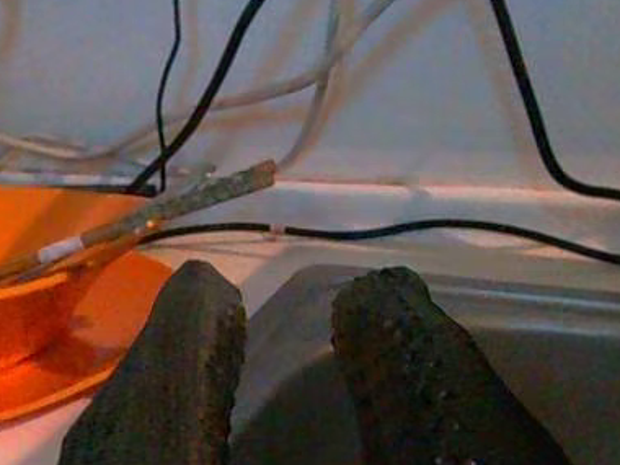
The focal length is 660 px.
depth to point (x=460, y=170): 429 millimeters
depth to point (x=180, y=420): 66 millimeters
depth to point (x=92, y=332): 323 millimeters
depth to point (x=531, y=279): 386 millimeters
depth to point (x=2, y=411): 257 millimeters
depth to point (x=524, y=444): 67 millimeters
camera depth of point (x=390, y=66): 410 millimeters
